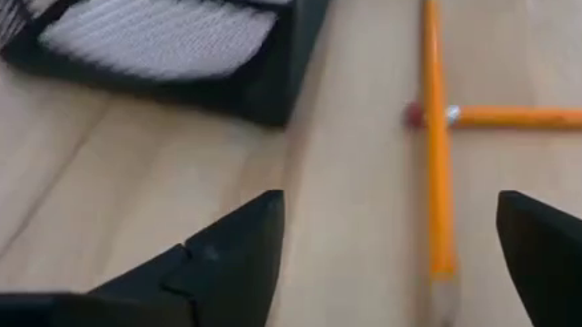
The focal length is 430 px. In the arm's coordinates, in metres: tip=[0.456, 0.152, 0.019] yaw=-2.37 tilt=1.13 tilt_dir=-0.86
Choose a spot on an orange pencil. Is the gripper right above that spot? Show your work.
Orange pencil: at (443, 242)
Spot straight below the gripper: (373, 257)
Error right in the image ≈ 0.022 m
Error up in the image ≈ 0.005 m
Image right, in the arm's axes = (cos(yaw), sin(yaw)) = (cos(-2.37), sin(-2.37)) = (-0.717, -0.697)
Image up, in the arm's axes = (-sin(yaw), cos(yaw)) = (0.697, -0.717)
Move = error right × image right + error up × image up = 0.022 × (-0.717, -0.697) + 0.005 × (0.697, -0.717) = (-0.012, -0.019) m
Goal = tip + move = (0.456, 0.152) + (-0.012, -0.019) = (0.444, 0.133) m
Length of the move = √((-0.012)² + (-0.019)²) = 0.022 m
Lined up (within 0.02 m)? 0.022 ≥ 0.02, so no
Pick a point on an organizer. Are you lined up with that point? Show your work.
Organizer: at (121, 25)
Spot straight below the gripper: (373, 257)
Error right in the image ≈ -0.086 m
Error up in the image ≈ 0.058 m
Image right, in the arm's axes = (cos(yaw), sin(yaw)) = (cos(-2.37), sin(-2.37)) = (-0.717, -0.697)
Image up, in the arm's axes = (-sin(yaw), cos(yaw)) = (0.697, -0.717)
Move = error right × image right + error up × image up = -0.086 × (-0.717, -0.697) + 0.058 × (0.697, -0.717) = (0.102, 0.018) m
Goal = tip + move = (0.456, 0.152) + (0.102, 0.018) = (0.558, 0.170) m
Length of the move = √(0.102² + 0.018²) = 0.104 m
Lined up (within 0.02 m)? 0.104 ≥ 0.02, so no
